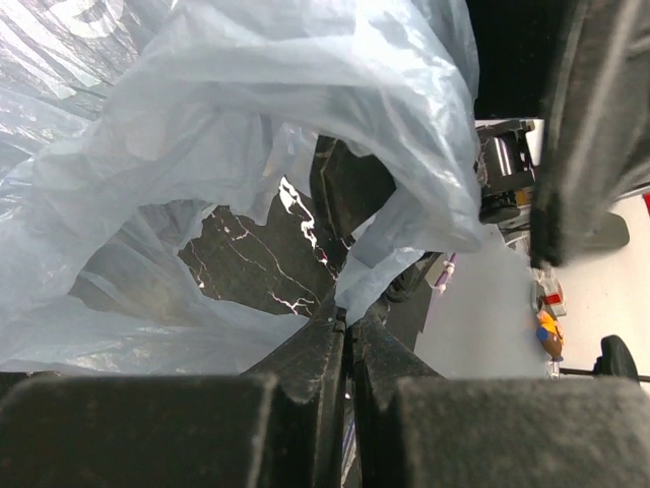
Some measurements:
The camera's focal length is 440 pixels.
At what distance from the camera does point (158, 257) appear? No need to be exact. Tell me briefly. Looks like 26 cm.
Compute the norm of the vector from point (593, 316) to point (415, 336). No need to be exact. Tell me briefly. About 256 cm apart.
Could you figure out which of point (506, 296) and point (415, 336) is farther away? Tell me briefly. The more distant is point (506, 296).
Using depth, how far is point (506, 296) from point (158, 257)? No need to be exact. Tell me briefly. Somewhere around 58 cm.
Depth of point (616, 313) minus depth of point (11, 259)? No need to be exact. Tell me briefly. Just about 224 cm.
